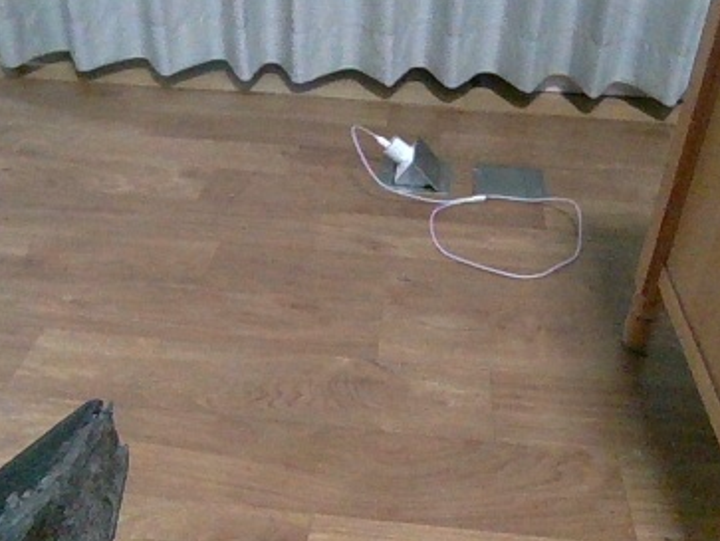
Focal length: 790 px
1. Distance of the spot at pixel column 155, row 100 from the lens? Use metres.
roughly 1.721 metres
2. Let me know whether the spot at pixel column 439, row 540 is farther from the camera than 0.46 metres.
yes
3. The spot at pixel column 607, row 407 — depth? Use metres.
roughly 0.927 metres
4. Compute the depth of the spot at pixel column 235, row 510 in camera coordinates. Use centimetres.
roughly 78.2 centimetres
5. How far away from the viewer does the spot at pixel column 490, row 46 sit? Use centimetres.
roughly 169.5 centimetres
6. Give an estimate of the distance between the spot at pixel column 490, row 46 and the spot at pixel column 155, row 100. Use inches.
roughly 28.8 inches
